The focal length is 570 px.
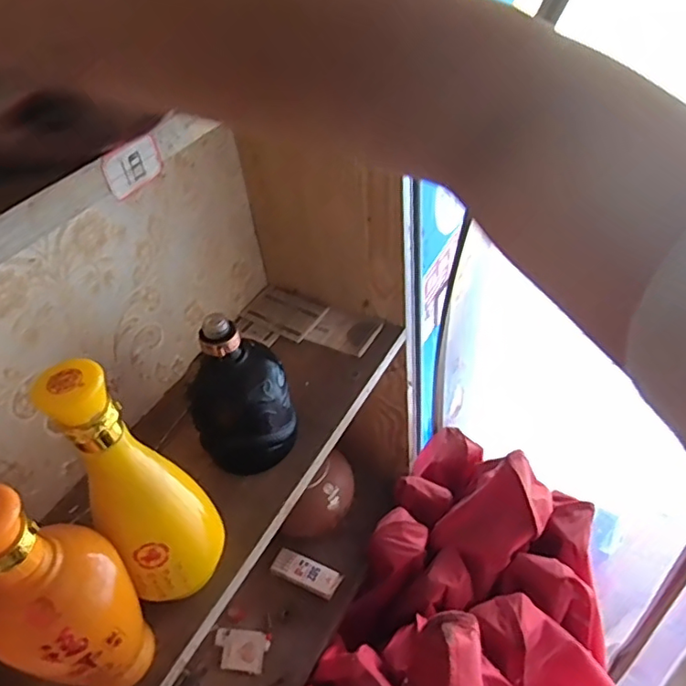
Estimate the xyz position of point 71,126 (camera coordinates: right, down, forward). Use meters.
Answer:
(-0.133, -0.106, 0.276)

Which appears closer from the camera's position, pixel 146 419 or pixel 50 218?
pixel 50 218

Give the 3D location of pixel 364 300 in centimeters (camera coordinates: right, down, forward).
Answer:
(2.7, -5.6, 73.2)

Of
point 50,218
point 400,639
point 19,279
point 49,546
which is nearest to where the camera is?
point 50,218

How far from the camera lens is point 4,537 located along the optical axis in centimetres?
31.5

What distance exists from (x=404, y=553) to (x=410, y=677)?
17.1 centimetres

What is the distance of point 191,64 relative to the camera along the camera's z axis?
23.3 cm

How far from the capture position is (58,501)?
57.7 centimetres

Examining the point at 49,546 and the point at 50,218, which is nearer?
the point at 50,218

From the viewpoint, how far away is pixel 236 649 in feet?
2.610

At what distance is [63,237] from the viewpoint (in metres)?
0.504

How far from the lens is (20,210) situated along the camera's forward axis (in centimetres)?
24.3

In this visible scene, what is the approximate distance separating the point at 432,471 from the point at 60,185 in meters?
0.811

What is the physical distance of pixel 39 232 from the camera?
10.08 inches

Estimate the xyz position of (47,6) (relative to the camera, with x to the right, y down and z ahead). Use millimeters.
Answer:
(-105, -120, 201)

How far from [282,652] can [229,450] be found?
0.396 m

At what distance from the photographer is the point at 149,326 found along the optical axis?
63.1 centimetres

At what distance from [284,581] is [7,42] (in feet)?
2.678

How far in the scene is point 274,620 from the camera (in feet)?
2.709

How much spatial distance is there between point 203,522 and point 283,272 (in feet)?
1.301

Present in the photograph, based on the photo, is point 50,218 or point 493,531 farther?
point 493,531

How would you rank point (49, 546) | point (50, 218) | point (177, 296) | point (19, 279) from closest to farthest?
1. point (50, 218)
2. point (49, 546)
3. point (19, 279)
4. point (177, 296)

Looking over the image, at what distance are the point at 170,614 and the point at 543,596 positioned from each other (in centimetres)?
56.0
